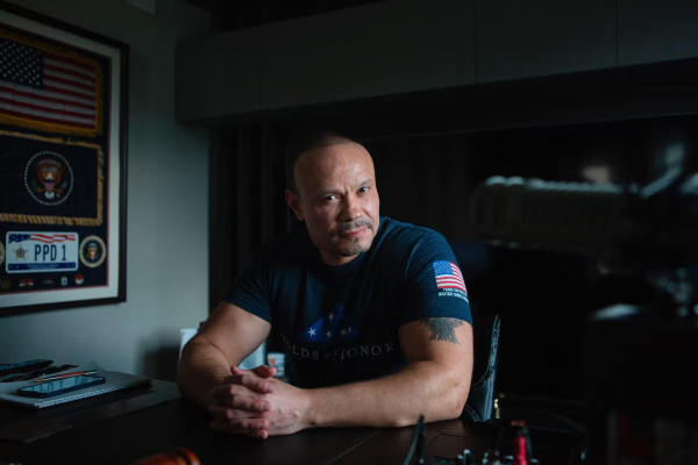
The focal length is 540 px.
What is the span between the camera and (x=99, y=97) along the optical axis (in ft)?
9.00

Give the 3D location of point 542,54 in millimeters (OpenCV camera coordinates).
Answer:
(817, -753, 2289)

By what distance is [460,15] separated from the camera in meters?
2.45

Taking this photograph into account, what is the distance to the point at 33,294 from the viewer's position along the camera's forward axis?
8.05 feet

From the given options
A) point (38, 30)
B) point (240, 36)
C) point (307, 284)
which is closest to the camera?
point (307, 284)

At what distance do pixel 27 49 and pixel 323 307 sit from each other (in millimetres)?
1964

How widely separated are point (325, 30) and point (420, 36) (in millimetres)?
530

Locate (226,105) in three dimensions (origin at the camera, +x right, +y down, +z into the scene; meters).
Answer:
(-0.69, -0.72, 3.07)

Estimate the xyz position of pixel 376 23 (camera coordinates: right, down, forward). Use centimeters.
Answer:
(13, -102, 264)

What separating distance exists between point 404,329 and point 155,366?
2.23 metres

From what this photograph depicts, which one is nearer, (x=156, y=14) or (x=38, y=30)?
(x=38, y=30)

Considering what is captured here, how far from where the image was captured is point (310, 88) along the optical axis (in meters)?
2.83

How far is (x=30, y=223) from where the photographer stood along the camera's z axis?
96.5 inches

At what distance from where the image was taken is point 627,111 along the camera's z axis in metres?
2.40

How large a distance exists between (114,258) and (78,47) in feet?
3.47

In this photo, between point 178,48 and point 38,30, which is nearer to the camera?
point 38,30

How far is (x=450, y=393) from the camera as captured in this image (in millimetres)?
1147

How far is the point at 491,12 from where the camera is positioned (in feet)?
7.82

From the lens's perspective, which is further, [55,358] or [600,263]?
[55,358]

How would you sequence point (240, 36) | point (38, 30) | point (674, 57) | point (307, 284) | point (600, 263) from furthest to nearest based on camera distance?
1. point (240, 36)
2. point (38, 30)
3. point (674, 57)
4. point (307, 284)
5. point (600, 263)

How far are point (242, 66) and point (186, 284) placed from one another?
1.33 metres

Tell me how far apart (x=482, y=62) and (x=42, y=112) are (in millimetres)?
2018

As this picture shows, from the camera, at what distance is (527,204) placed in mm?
479
